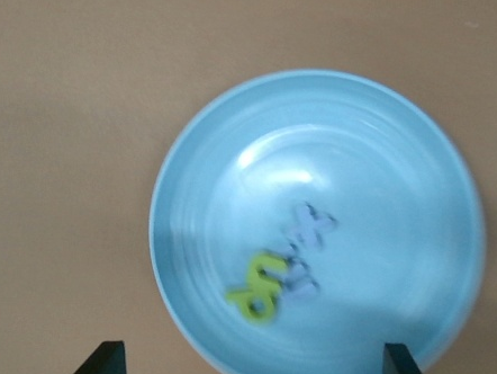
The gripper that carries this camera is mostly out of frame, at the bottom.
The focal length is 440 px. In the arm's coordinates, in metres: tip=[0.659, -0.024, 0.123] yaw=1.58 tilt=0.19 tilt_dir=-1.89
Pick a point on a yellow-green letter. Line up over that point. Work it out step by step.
Yellow-green letter: at (259, 288)
Where the gripper would land: (298, 292)
Offset right in the image ≈ -0.025 m
Offset up in the image ≈ 0.002 m
Image right, in the arm's axes = (cos(yaw), sin(yaw)) = (cos(1.58), sin(1.58)) = (-0.009, 1.000)
Image up, in the arm's axes = (-sin(yaw), cos(yaw)) = (-1.000, -0.009)
Move = offset right × image right + offset up × image up = -0.025 × (-0.009, 1.000) + 0.002 × (-1.000, -0.009) = (-0.002, -0.025) m
Goal = tip + move = (0.659, -0.024) + (-0.002, -0.025) = (0.657, -0.049) m
Length of the move = √((-0.002)² + (-0.025)²) = 0.025 m
Lined up before the move (within 0.02 m)? 0.025 ≥ 0.02, so no
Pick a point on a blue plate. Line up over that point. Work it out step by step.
Blue plate: at (391, 151)
Where the gripper would land: (298, 292)
Offset right in the image ≈ 0.060 m
Offset up in the image ≈ 0.087 m
Image right, in the arm's axes = (cos(yaw), sin(yaw)) = (cos(1.58), sin(1.58)) = (-0.009, 1.000)
Image up, in the arm's axes = (-sin(yaw), cos(yaw)) = (-1.000, -0.009)
Move = offset right × image right + offset up × image up = 0.060 × (-0.009, 1.000) + 0.087 × (-1.000, -0.009) = (-0.088, 0.059) m
Goal = tip + move = (0.659, -0.024) + (-0.088, 0.059) = (0.571, 0.035) m
Length of the move = √((-0.088)² + 0.059²) = 0.106 m
Lined up before the move (within 0.02 m)? 0.106 ≥ 0.02, so no
